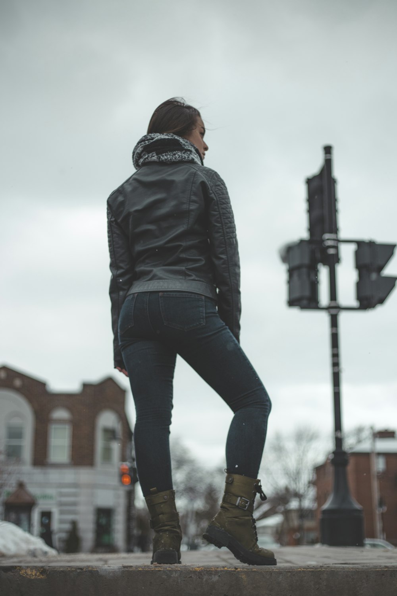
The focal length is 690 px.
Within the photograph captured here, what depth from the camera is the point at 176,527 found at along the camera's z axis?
2.81m

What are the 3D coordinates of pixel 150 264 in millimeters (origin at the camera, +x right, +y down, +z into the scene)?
(-201, -143, 2904)

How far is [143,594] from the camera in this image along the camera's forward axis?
220 centimetres

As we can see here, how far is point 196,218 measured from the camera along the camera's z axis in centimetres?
292

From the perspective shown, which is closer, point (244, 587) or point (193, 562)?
point (244, 587)

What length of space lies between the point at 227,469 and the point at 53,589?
801 mm

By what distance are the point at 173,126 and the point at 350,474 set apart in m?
65.7

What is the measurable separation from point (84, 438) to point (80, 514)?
388cm

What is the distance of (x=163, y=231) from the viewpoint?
9.56ft

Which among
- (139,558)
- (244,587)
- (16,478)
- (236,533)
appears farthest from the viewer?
(16,478)

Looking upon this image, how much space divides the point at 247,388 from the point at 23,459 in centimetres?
3510

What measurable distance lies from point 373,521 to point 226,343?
6428 cm

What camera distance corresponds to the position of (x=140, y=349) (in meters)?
2.88

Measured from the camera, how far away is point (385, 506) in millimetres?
59781

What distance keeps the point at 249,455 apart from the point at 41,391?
35752mm

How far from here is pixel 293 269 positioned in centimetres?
838

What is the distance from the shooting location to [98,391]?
37.8m

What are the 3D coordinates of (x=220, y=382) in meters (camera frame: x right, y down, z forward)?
(0.09, 0.34, 2.82)

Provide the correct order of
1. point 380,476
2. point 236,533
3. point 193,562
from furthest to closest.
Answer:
1. point 380,476
2. point 193,562
3. point 236,533

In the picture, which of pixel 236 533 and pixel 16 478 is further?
pixel 16 478

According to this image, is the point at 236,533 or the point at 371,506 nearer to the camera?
the point at 236,533

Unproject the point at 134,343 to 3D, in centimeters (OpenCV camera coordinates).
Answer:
(-27, 19, 291)

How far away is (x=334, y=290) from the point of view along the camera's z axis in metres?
8.63
